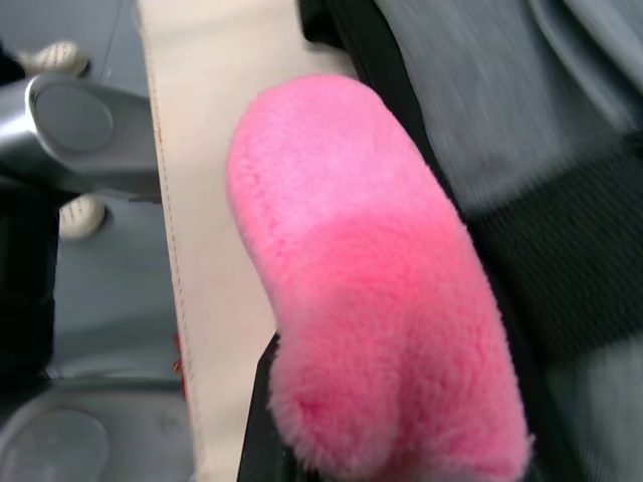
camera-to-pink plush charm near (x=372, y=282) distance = 56 millimetres
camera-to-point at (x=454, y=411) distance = 53 millimetres
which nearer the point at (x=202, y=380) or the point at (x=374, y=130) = the point at (x=374, y=130)
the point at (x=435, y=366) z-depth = 55 millimetres
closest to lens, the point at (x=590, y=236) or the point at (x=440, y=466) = the point at (x=440, y=466)
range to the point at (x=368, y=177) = 69 millimetres
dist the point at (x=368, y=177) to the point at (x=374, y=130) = 14 millimetres
